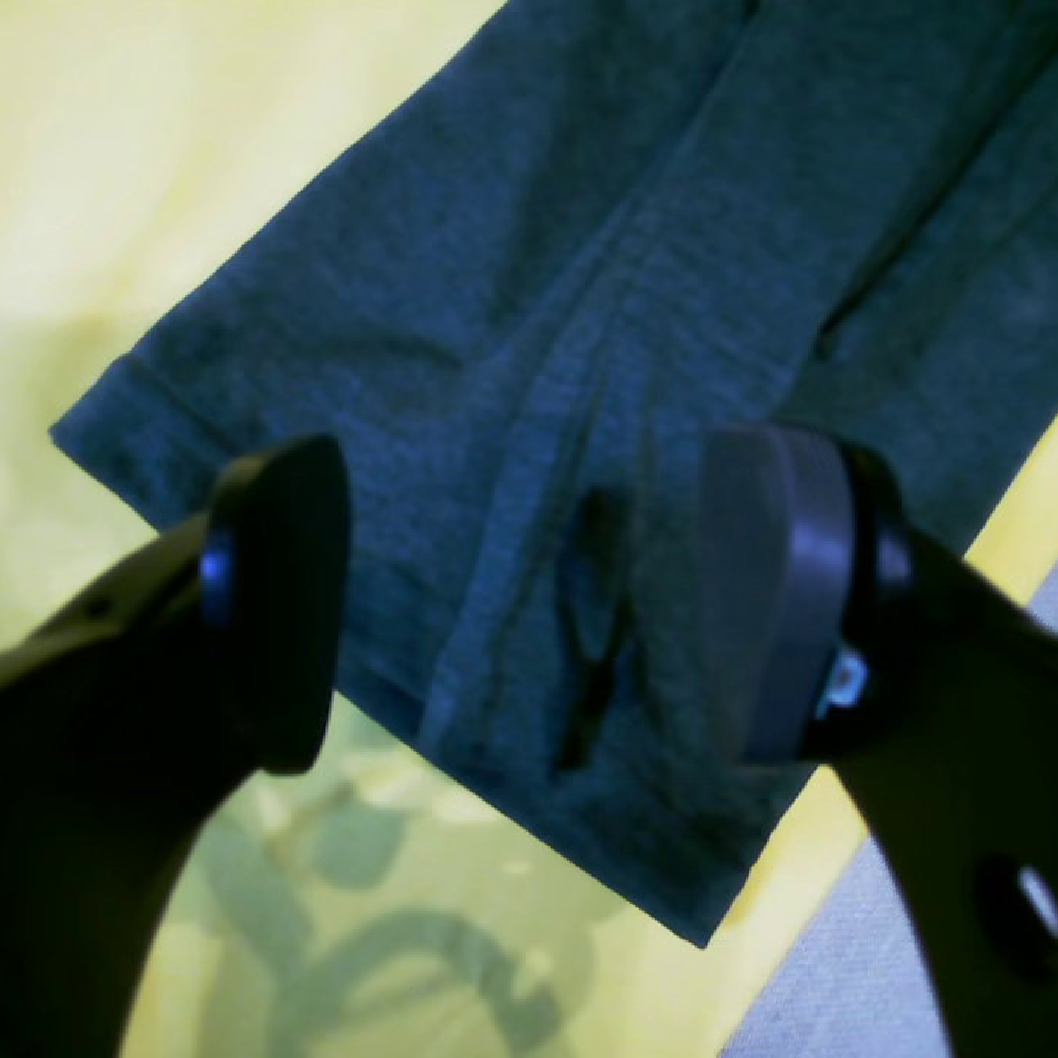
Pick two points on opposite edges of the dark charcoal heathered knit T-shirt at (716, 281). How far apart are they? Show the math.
Real size ≈ 17.9 cm
Endpoints: (426, 84), (1010, 480)
Size in pixels = √((1010 − 426)² + (480 − 84)²) = 706 px
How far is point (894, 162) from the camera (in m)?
0.182
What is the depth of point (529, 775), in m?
0.183
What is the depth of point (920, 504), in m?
0.211
